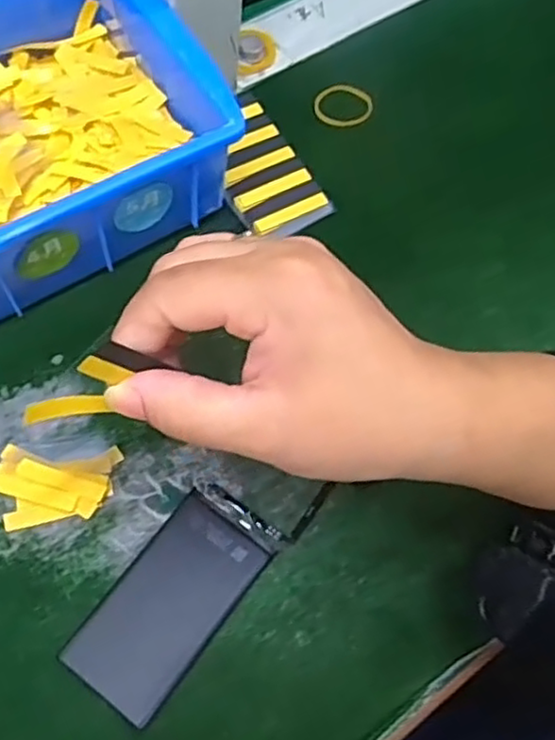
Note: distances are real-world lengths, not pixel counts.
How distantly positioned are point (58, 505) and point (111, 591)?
1.63 inches

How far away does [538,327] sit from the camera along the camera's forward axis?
345 mm

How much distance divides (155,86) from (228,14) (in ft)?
0.164

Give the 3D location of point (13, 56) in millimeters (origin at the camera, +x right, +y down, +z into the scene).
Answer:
(-131, -155, 340)

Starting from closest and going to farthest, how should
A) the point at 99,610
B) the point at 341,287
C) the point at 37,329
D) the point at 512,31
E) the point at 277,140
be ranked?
the point at 341,287 < the point at 99,610 < the point at 37,329 < the point at 277,140 < the point at 512,31

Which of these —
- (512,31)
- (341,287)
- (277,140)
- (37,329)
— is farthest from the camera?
(512,31)

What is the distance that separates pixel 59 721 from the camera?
0.812 feet

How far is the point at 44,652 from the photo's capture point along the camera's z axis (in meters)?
0.258

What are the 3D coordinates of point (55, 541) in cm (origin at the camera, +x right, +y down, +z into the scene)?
(-9.2, 7.1, 27.7)

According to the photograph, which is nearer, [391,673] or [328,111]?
[391,673]

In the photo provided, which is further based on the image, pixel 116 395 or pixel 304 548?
pixel 304 548

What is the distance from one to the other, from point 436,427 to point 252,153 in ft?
0.707

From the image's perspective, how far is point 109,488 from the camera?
11.21 inches

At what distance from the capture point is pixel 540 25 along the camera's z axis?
48.8cm

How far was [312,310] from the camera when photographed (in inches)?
7.74

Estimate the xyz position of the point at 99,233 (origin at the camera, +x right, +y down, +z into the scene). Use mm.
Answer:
(-79, -60, 301)

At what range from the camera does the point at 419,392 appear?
0.685 feet

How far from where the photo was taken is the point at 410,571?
28.0 cm

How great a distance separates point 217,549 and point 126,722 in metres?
0.071

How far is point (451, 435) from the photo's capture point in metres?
0.212

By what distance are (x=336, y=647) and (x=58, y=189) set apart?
9.08 inches

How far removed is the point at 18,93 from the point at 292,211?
0.146 meters

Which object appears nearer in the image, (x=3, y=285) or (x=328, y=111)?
(x=3, y=285)
